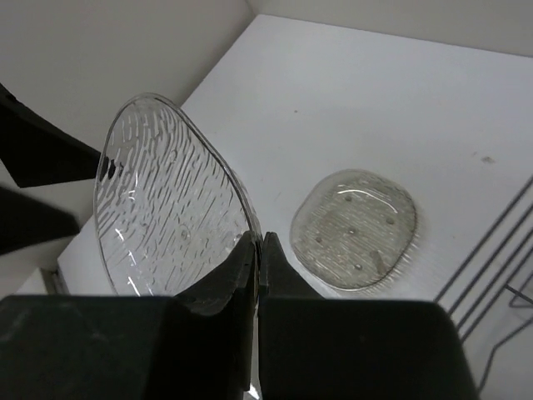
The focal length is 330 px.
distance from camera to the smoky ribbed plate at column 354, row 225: 40.3 cm.
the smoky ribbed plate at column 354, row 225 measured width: 14.5 cm.
